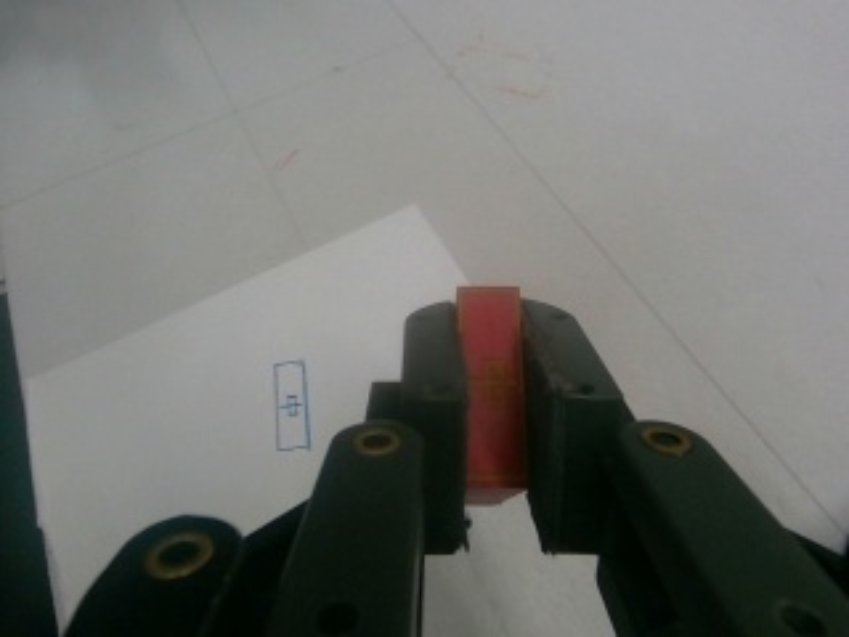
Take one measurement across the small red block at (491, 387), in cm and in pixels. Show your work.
Real span ≈ 3.8 cm
Edge pixels: (488, 286), (496, 499)
Span in the image = √((496 − 488)² + (499 − 286)²) = 213 px
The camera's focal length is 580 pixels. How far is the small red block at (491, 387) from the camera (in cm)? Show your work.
Depth = focal length × real span / span in the image = 580 × 3.8 / 213 = 10.3 cm
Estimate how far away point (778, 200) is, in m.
0.209
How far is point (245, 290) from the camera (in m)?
0.207
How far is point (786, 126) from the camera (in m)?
0.226
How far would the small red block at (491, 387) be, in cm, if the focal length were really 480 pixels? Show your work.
Depth = focal length × real span / span in the image = 480 × 3.8 / 213 = 8.6 cm
